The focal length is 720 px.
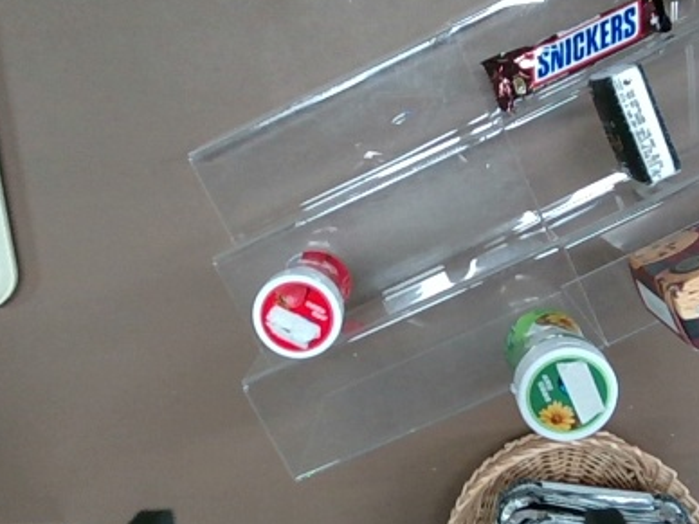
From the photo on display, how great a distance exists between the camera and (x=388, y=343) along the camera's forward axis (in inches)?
22.75

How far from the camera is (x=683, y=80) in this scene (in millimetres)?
527

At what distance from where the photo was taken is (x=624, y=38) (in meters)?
0.454

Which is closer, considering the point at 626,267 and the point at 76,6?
the point at 626,267

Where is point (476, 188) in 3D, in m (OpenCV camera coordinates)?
(0.100, -0.058, 0.559)

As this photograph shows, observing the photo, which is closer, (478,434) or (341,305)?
(341,305)

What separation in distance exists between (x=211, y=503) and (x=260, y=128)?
1.090 ft

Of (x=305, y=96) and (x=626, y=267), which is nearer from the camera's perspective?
(x=626, y=267)

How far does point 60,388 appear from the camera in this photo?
0.641 m

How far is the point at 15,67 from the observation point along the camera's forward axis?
581 millimetres

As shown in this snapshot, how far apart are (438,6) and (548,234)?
0.192 m

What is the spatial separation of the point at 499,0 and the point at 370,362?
11.57 inches

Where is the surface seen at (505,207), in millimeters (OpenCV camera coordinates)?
(124, -43, 560)

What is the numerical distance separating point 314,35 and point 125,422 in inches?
14.30

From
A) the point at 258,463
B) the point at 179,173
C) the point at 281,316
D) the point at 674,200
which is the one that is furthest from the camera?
the point at 258,463

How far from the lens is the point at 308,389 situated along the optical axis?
53.6cm

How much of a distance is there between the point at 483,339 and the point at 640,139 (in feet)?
0.536

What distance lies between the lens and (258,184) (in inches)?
22.63

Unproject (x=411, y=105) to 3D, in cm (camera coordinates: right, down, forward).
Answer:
(4.8, -12.0, 54.6)

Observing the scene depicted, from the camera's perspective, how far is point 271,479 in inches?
25.18

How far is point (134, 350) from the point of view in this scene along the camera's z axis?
62.5 centimetres

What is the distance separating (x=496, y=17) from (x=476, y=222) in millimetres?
156

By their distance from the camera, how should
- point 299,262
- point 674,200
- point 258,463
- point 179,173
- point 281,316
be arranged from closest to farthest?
point 281,316, point 299,262, point 674,200, point 179,173, point 258,463
